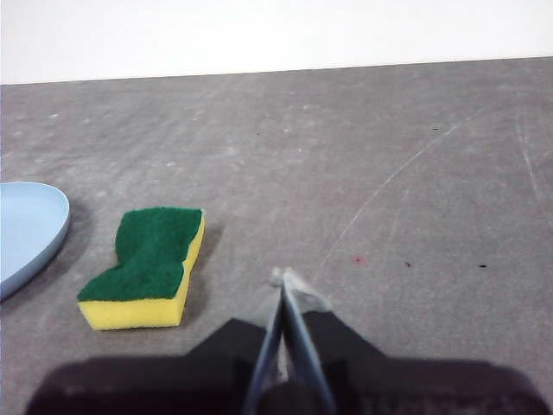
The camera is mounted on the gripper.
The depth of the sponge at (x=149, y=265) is 0.278 m.
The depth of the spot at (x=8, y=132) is 0.626 m.
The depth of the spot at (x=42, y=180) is 0.478 m.
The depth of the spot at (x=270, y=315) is 0.099 m.
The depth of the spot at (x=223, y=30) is 0.746 m.
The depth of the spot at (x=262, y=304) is 0.105 m.
